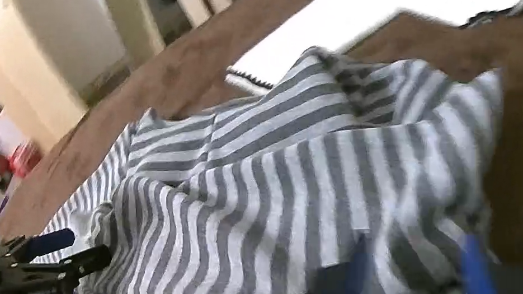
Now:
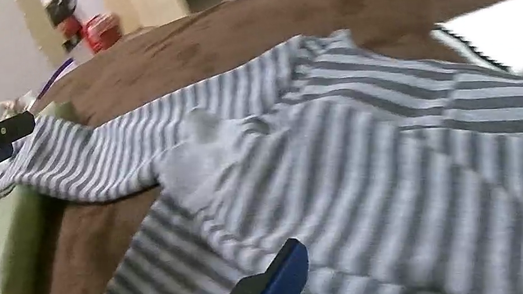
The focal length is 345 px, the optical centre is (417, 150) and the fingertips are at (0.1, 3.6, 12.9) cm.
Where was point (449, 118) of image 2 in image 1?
[210, 160]
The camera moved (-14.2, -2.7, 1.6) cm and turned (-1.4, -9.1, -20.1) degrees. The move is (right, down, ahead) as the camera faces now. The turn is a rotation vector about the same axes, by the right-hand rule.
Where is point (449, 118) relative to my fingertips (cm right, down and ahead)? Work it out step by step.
Match in image 1: (210, 160)
Lens distortion: too large to triangulate
Estimated depth ≈ 24.8 cm
Right of the camera = (x − centre x) × depth / focal length = (449 − 417) × 24.8 / 345 = 2.3 cm
Down from the camera = (y − centre y) × depth / focal length = (118 − 150) × 24.8 / 345 = -2.3 cm
Offset = (right, down, depth) − fingertips = (2.3, -2.3, 24.8) − (0.1, 3.6, 12.9) = (2.2, -5.9, 11.9) cm
Is that point where the fingertips would close? no
